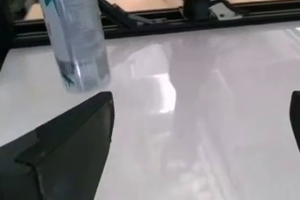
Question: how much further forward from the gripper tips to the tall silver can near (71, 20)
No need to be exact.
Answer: About 22cm along the axis.

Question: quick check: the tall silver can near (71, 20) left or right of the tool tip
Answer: Left, judging by the image.

